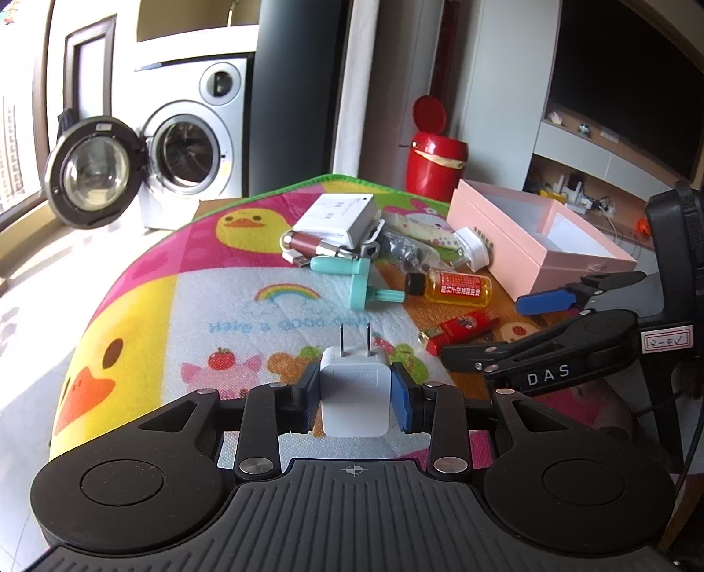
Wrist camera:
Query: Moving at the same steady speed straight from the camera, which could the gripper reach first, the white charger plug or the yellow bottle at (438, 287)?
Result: the white charger plug
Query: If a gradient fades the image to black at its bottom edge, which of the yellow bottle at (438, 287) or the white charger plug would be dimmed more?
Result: the white charger plug
